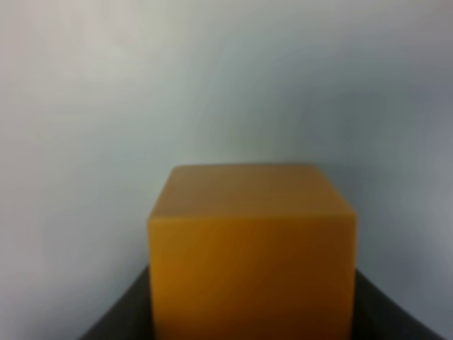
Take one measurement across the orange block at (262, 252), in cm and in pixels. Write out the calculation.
Physical span ≈ 4.4 cm
Opposite edges: (151, 252), (354, 252)
Span in pixels = 354 − 151 = 203 px
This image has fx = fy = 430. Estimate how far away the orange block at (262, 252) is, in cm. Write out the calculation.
Depth = focal length × physical span / span in pixels = 430 × 4.4 / 203 = 9.3 cm
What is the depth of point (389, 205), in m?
0.140
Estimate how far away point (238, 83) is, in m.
0.127
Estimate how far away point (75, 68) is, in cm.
12.3
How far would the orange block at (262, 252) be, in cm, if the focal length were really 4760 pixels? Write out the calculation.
Depth = focal length × physical span / span in pixels = 4760 × 4.4 / 203 = 103.2 cm
